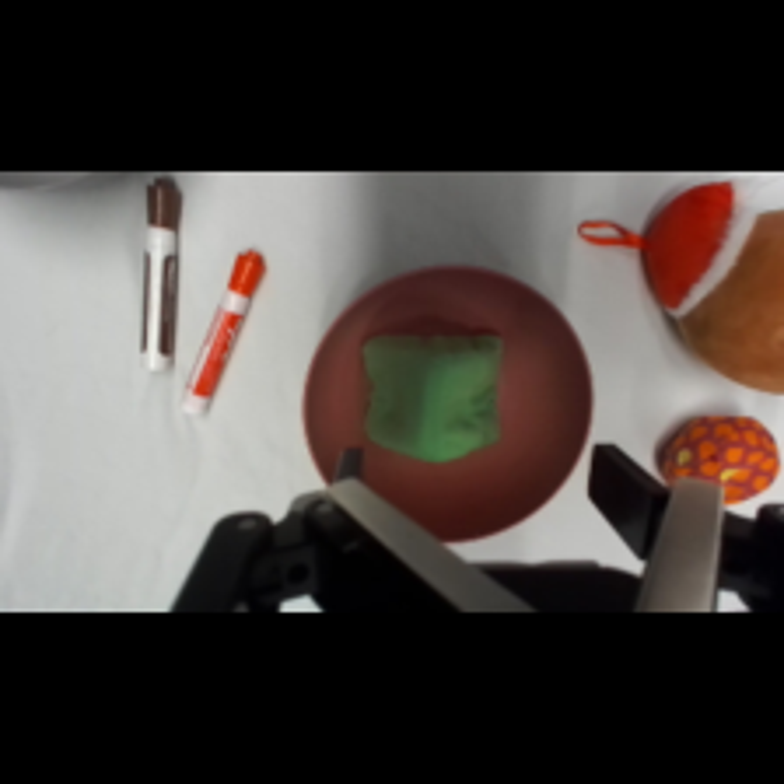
**Give the pixel coordinates of an orange patterned ball.**
(719, 456)

**Find the pink bowl. Give the pixel, then the depth in m.**
(544, 358), 0.276 m

**Where in the image do you see the red-and-white toy, and how far from the camera (in m)?**
(698, 246), 0.250 m

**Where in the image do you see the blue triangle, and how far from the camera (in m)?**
The camera can't see the blue triangle from here.

